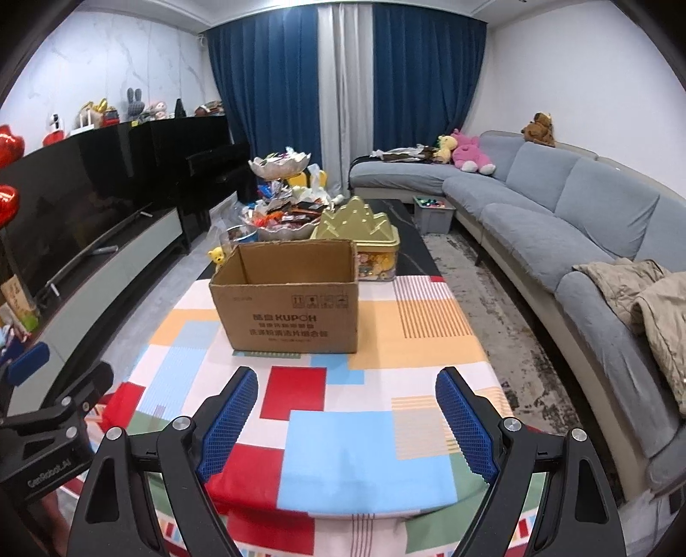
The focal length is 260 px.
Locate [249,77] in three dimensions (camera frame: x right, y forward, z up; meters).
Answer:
(-1.013, 1.911, 2.272)

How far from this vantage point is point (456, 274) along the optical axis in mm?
1378

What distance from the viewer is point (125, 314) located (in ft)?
3.750

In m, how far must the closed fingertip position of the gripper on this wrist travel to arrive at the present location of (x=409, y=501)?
0.254

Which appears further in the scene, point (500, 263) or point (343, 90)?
point (343, 90)

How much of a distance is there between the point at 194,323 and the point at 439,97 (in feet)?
9.555

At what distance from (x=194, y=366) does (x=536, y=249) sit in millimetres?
1129

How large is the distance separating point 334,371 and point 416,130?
109.03 inches

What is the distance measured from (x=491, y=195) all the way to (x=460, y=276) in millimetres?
554

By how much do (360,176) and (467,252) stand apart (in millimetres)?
1002

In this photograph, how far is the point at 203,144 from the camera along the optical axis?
192.6 cm

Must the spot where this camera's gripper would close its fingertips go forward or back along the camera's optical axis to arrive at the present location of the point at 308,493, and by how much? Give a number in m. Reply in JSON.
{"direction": "forward", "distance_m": 0.128}

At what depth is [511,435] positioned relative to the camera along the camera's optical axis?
65 millimetres

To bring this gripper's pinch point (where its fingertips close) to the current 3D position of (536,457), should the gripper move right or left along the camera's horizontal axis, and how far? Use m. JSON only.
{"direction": "right", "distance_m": 0.059}

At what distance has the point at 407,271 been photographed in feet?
2.190

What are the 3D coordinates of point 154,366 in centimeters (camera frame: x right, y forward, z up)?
(-38.6, 41.3, -14.4)

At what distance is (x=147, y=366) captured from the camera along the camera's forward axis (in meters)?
0.412

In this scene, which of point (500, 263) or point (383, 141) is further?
point (383, 141)

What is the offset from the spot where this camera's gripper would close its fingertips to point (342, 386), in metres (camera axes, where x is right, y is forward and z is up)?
(-0.008, 0.267, -0.105)

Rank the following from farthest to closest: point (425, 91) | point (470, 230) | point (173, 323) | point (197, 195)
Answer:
point (425, 91) → point (197, 195) → point (470, 230) → point (173, 323)

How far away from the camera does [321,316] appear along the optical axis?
1.302ft

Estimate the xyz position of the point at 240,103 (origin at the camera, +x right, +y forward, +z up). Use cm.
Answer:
(-111.4, 206.6, 201.8)

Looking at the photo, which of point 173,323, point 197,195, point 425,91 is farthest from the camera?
point 425,91

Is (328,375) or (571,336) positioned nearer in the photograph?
(328,375)

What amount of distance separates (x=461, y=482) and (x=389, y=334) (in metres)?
0.295

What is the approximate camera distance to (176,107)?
1444 mm

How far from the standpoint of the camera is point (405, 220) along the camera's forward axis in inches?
38.31
